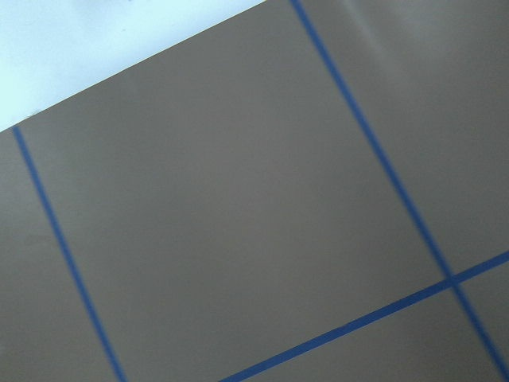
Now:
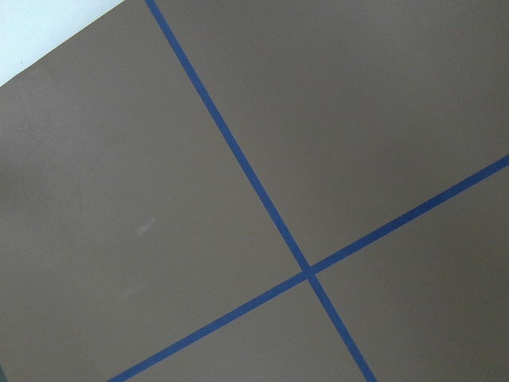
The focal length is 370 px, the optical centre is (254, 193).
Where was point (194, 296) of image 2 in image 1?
out of view
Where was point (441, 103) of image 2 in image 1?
[271, 276]
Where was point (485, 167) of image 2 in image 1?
[303, 342]
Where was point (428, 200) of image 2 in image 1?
[249, 367]
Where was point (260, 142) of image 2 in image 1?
[105, 288]
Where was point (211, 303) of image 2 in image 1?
out of view
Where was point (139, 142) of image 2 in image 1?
out of view
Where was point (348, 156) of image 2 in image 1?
[182, 314]
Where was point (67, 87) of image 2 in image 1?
out of view
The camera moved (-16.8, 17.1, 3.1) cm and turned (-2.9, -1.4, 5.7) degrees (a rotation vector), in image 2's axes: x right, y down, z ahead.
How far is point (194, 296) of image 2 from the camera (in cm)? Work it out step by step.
Match in image 1: out of view, so can't triangulate
Depth by eye ≈ 44.1 cm
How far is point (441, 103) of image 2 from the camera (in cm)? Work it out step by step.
Match in image 1: (271, 276)
Lens distortion: small
Corrected for the turn = (271, 276) rotated by (2.9, 1.4, -5.7) degrees = (287, 254)
Parallax in x = 287 - 441 = -154 px
Pixels from centre = 287 - 254 = 33 px
Depth = (focal length × move right - pixels from centre × move ahead) / parallax = (370 × (-16.8) - 33 × 3.1) / (-154) = (-6216 - 102.3) / (-154) = -6318.3 / (-154) = 41.0 cm
